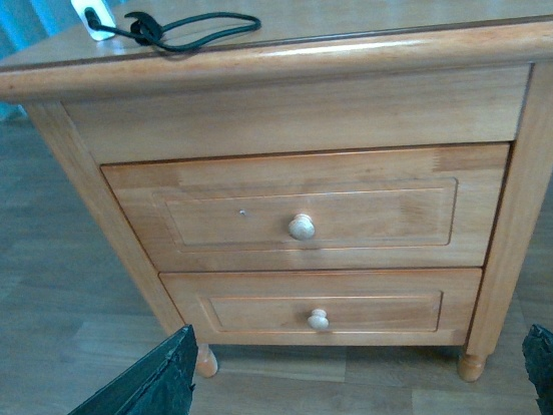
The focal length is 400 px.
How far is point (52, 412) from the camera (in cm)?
64.1
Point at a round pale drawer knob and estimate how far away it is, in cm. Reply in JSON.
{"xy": [302, 228], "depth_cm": 37.8}
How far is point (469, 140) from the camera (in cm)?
32.0
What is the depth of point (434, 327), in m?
0.50
